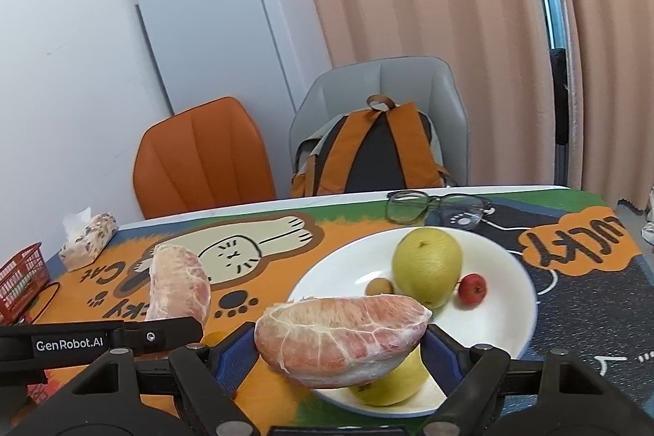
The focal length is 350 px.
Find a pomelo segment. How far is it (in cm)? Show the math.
Location: (337, 342)
Edges: (256, 346), (420, 338)
Size in the image = √((420 - 256)² + (346 - 338)²) = 164 px
Physical size ≈ 5.9 cm
Depth = focal length × physical size / size in the image = 350 × 5.9 / 164 = 12.6 cm
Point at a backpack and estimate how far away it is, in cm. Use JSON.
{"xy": [369, 150], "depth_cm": 74.2}
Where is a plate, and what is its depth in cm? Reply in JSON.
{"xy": [503, 321], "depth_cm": 25.1}
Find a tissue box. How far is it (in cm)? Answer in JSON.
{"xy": [80, 250], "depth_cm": 57.1}
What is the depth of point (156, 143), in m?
1.063
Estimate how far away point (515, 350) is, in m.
0.207
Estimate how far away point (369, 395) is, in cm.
20.3
